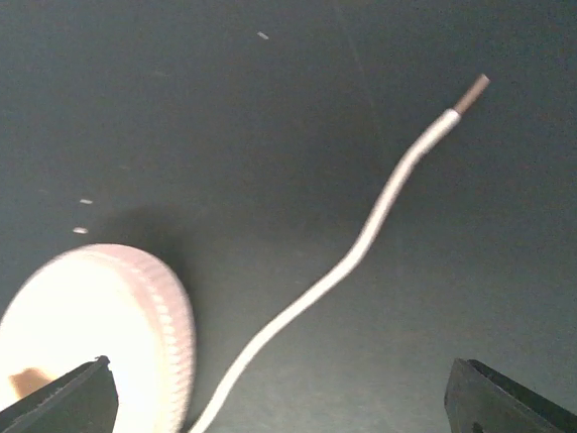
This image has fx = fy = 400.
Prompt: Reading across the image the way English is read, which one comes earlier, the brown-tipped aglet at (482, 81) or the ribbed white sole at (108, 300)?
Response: the ribbed white sole

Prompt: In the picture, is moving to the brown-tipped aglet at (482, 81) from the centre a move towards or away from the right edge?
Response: towards

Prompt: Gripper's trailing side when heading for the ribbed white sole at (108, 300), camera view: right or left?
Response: right

